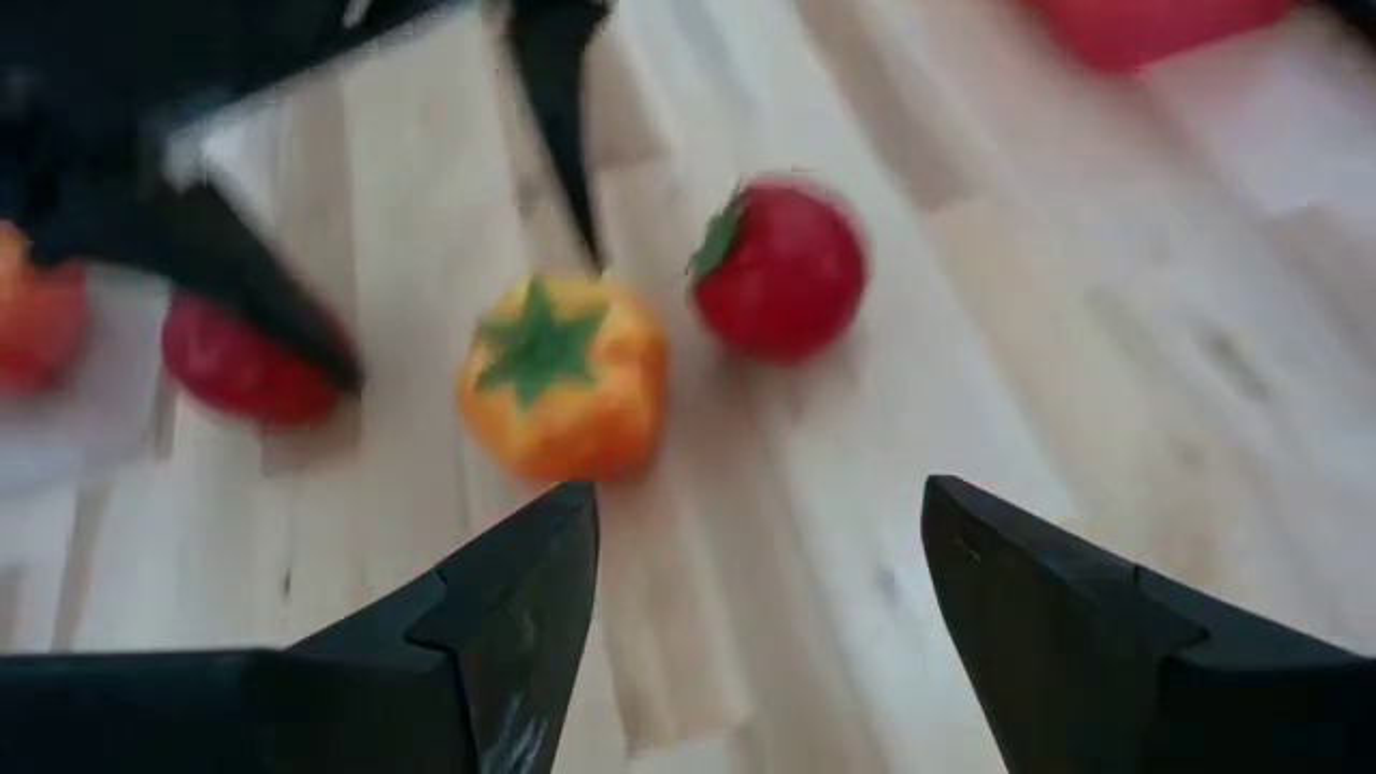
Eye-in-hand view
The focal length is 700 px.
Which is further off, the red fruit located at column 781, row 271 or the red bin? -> The red bin is more distant.
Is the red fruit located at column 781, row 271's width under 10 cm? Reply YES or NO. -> YES
